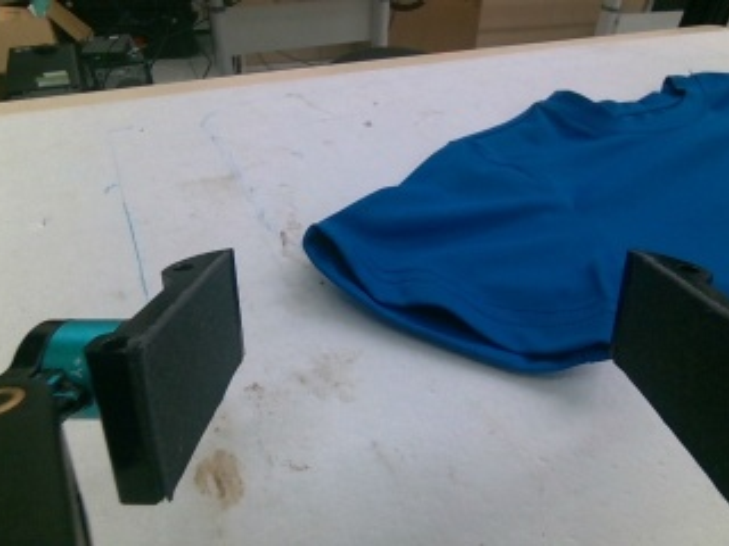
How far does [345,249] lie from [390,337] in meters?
0.039

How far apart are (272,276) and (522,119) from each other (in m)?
0.200

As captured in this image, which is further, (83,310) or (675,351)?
(83,310)

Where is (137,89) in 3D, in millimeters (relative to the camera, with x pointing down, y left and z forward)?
(-125, 154, 341)

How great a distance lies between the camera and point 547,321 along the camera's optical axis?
0.570 ft

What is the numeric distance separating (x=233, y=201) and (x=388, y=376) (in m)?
0.123

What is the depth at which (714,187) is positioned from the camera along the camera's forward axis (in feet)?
0.840

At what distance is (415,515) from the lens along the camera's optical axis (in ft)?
0.407

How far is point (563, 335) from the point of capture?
166 millimetres

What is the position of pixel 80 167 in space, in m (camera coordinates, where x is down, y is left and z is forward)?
(-0.054, 0.144, 0.256)

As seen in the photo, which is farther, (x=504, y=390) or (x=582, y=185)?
(x=582, y=185)

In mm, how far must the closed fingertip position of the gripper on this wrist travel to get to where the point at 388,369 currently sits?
53

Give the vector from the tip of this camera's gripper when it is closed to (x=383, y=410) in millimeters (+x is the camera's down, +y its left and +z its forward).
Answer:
(34, 8, 35)

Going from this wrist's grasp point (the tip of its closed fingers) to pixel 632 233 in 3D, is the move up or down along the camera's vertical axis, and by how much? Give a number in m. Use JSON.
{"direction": "up", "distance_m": 0.026}

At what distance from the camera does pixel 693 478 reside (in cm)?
13.2

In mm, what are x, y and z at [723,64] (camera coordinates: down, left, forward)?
(-191, -329, 437)

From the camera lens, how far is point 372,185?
25.0 centimetres

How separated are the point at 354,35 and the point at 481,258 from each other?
179.1 cm

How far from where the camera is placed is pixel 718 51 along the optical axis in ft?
1.552

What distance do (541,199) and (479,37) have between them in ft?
8.055

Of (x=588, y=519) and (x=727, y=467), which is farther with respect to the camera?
(x=588, y=519)

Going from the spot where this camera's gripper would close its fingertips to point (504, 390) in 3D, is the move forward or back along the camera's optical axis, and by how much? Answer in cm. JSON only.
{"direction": "forward", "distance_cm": 4.1}

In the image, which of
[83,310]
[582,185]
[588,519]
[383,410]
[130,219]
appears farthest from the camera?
[582,185]

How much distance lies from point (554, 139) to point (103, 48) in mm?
1407

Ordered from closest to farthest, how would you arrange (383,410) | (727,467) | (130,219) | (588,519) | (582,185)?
1. (727,467)
2. (588,519)
3. (383,410)
4. (130,219)
5. (582,185)

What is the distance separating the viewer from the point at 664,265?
0.292 feet

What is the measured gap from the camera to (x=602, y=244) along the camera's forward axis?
209 mm
